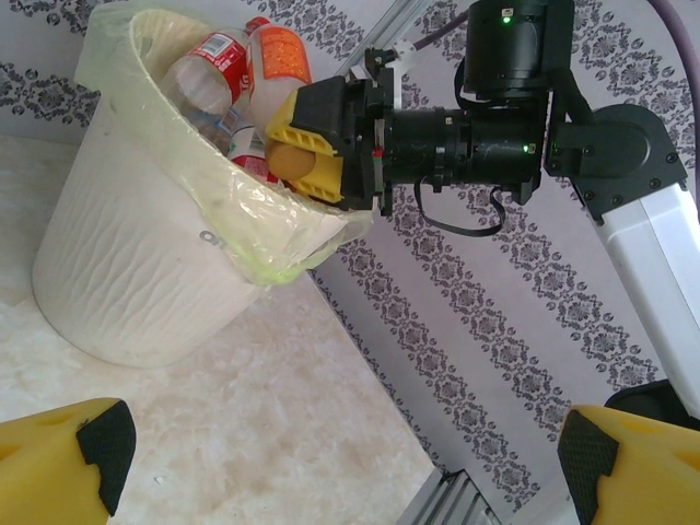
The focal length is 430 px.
The forward offset of the bottle near (278, 62) from the gripper's fingertips along the tool axis is 33.7 cm.
In the wrist camera view, aligning the jaws with the bottle near (278, 62) takes a move of 5.9 cm to the left and 6.7 cm up.
The straight-line distance between the gripper tips and the bin near (164, 241) is 30.0 cm.
